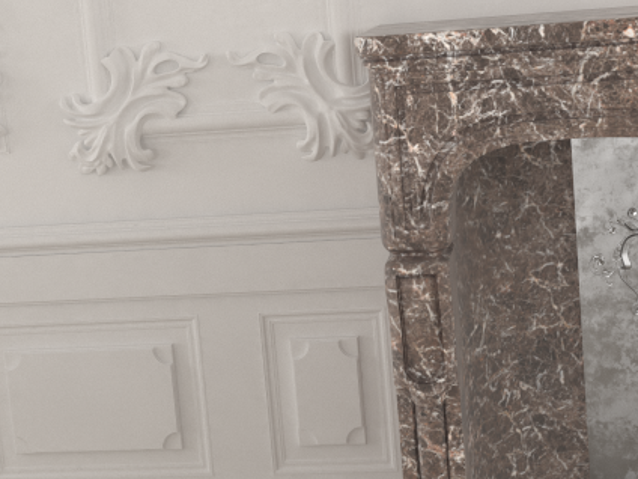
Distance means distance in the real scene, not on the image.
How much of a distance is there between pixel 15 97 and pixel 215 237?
1.97ft

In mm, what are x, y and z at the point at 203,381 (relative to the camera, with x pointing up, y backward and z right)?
(-348, -3302, -282)

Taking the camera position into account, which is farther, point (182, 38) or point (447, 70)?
point (182, 38)

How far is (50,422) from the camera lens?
338 cm

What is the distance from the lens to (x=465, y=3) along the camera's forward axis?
9.91 feet

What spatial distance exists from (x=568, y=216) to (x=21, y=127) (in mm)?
1343

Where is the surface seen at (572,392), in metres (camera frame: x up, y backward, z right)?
(-0.37, -3.26, 0.62)

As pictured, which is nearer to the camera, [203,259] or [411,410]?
[411,410]

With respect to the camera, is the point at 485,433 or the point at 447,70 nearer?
the point at 447,70

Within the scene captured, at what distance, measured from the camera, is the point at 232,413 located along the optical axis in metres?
3.31

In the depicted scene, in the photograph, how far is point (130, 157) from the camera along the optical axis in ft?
10.4

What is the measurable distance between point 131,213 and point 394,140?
874 millimetres

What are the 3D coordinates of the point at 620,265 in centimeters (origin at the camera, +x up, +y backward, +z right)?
(-6, -320, 73)

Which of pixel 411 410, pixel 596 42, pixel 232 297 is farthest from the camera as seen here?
pixel 232 297

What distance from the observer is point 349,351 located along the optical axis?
127 inches

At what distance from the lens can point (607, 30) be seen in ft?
8.26

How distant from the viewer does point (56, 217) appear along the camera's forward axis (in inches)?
129

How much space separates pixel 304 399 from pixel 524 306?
58 cm

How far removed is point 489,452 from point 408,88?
0.96 meters

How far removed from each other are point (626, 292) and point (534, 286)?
235 mm

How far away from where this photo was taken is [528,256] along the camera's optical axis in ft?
10.3

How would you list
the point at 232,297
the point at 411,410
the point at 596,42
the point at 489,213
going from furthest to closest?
the point at 232,297, the point at 489,213, the point at 411,410, the point at 596,42

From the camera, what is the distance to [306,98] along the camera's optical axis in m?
3.11
